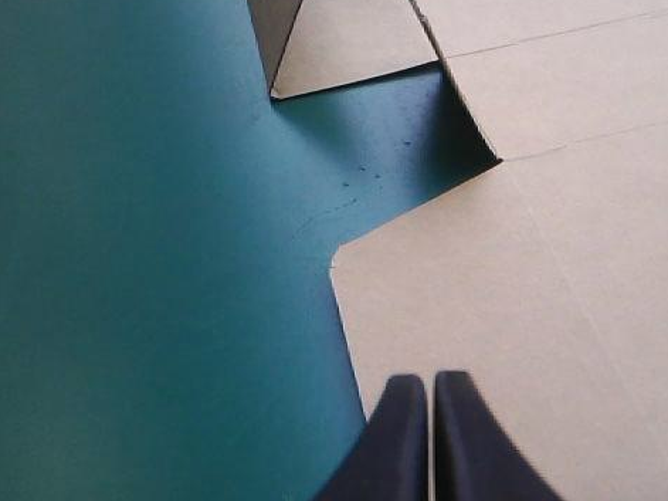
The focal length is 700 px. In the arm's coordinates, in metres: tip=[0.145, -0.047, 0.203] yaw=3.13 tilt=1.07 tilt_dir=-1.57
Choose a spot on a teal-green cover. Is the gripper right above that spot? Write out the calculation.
Teal-green cover: at (132, 291)
Going straight down, the gripper lands: below the image
Error right in the image ≈ -0.136 m
Error up in the image ≈ 0.138 m
Image right, in the arm's axes = (cos(yaw), sin(yaw)) = (cos(3.13), sin(3.13)) = (-1.000, 0.012)
Image up, in the arm's axes = (-sin(yaw), cos(yaw)) = (-0.012, -1.000)
Move = error right · image right + error up · image up = -0.136 · (-1.000, 0.012) + 0.138 · (-0.012, -1.000) = (0.134, -0.140) m
Goal = tip + move = (0.145, -0.047) + (0.134, -0.140) = (0.279, -0.187) m
Length of the move = √(0.134² + (-0.140)²) = 0.194 m
Lined up (within 0.02 m)? 0.194 ≥ 0.02, so no
